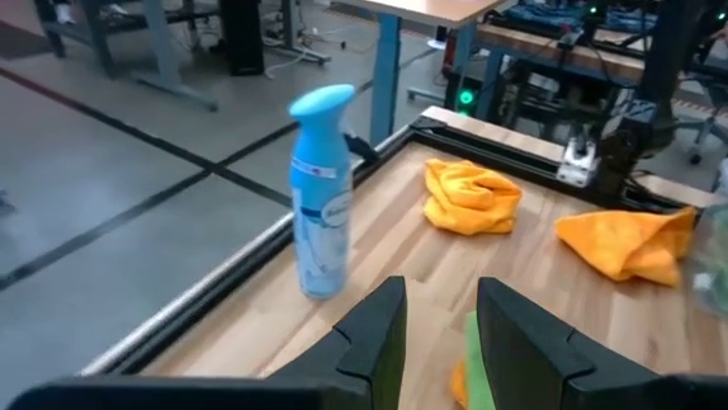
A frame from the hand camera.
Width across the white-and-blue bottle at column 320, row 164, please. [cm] Best guess: 6 centimeters.
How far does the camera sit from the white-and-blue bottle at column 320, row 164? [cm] That's 37 centimeters.
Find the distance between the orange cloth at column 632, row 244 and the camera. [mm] About 571 millimeters from the camera.
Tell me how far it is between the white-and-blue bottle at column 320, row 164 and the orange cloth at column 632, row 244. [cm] Around 45 centimeters.
